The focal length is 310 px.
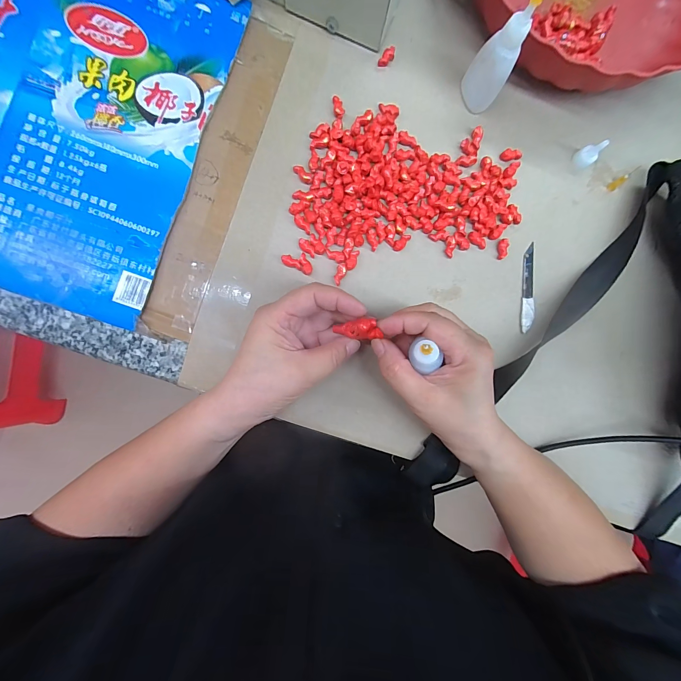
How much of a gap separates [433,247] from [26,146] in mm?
341

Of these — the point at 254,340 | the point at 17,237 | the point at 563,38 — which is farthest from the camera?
the point at 563,38

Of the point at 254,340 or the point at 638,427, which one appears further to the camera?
the point at 638,427

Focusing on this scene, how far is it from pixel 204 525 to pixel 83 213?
0.26 metres

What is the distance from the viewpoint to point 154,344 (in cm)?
26.1

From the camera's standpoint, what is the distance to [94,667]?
128 millimetres

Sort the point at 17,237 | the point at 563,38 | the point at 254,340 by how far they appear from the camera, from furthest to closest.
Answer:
the point at 563,38 > the point at 17,237 > the point at 254,340

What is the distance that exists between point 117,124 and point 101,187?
52 mm

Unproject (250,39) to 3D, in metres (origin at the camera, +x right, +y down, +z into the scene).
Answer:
(-0.076, -0.255, 0.259)

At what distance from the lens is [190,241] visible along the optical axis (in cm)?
25.8

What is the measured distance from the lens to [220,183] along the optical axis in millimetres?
259

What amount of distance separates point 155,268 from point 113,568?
210 millimetres

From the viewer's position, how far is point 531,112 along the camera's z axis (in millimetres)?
284

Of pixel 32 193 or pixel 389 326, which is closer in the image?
pixel 389 326

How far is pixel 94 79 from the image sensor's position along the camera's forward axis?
0.25m

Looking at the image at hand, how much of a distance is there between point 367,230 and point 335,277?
0.162 ft

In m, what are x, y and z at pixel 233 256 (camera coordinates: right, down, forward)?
(-0.091, -0.071, 0.260)

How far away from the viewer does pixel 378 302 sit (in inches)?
10.82

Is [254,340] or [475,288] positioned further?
[475,288]

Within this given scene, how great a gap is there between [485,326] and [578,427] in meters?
0.13

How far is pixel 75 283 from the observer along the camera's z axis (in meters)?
0.24

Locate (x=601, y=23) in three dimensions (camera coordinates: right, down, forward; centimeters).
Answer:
(23.4, -28.4, 27.4)

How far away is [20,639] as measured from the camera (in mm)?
148
